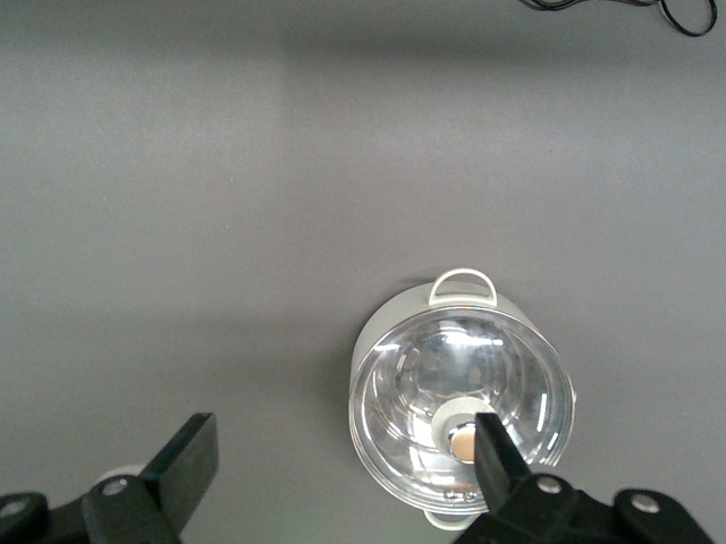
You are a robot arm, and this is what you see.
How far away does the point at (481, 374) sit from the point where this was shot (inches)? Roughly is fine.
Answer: Approximately 22 in.
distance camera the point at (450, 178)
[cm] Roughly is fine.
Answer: Roughly 55 cm.
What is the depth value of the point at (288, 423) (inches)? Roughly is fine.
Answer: Its depth is about 24 in.
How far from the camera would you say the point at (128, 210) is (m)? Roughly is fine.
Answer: About 0.57 m.
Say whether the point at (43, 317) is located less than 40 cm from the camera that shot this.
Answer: no
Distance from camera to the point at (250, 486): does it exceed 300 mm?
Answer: yes
